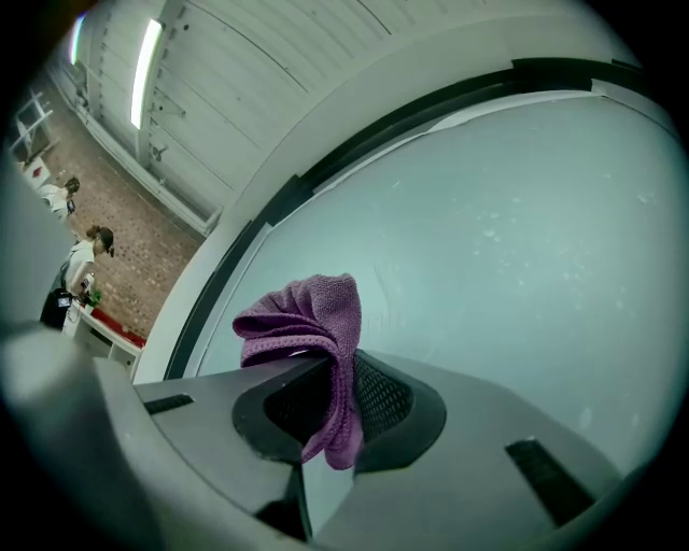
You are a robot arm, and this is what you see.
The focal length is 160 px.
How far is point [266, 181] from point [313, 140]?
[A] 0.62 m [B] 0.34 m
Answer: [A] 0.62 m
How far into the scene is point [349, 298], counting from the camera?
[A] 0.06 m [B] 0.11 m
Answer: [B] 0.11 m
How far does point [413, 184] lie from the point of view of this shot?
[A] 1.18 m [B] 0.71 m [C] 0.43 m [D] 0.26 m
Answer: [D] 0.26 m
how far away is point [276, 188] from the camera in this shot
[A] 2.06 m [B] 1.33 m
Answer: [B] 1.33 m
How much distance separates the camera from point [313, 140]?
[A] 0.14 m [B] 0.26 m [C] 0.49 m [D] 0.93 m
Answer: [D] 0.93 m
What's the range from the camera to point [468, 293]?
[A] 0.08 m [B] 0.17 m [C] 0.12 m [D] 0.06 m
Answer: [C] 0.12 m
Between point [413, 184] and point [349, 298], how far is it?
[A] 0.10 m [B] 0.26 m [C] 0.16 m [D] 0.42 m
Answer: [B] 0.26 m
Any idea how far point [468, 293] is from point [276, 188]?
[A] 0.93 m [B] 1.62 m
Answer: [B] 1.62 m
